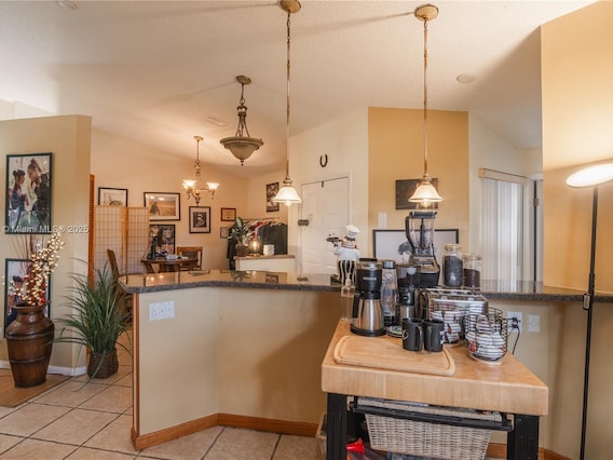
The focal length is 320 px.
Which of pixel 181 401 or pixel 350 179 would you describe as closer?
pixel 181 401

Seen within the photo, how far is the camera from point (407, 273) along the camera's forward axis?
1537mm

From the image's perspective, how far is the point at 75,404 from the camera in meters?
2.46

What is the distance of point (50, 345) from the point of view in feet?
9.20

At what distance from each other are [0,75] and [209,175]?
386 centimetres

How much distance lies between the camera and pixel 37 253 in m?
2.94

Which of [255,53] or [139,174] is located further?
[139,174]

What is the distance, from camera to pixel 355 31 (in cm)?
228

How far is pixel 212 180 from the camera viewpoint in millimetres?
7253

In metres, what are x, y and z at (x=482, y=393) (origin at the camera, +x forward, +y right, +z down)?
(1.06, 0.57, 0.53)

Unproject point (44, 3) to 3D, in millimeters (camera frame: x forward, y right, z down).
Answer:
(2307, -1928, -1663)

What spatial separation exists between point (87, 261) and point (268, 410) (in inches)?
92.0

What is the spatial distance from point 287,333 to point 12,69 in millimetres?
4286

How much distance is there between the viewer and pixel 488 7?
1953 mm

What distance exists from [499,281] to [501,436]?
0.93 metres

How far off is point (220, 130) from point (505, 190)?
394 centimetres

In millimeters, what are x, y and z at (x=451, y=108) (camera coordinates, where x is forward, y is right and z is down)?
(3497, 1542, -1295)

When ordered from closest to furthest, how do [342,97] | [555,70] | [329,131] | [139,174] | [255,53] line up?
1. [555,70]
2. [255,53]
3. [342,97]
4. [329,131]
5. [139,174]

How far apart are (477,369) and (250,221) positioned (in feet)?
20.9

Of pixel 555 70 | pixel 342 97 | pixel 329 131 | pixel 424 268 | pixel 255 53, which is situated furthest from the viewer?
pixel 329 131

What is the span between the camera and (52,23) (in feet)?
8.39

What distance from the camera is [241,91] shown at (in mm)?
3429

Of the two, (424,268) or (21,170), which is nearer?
(424,268)
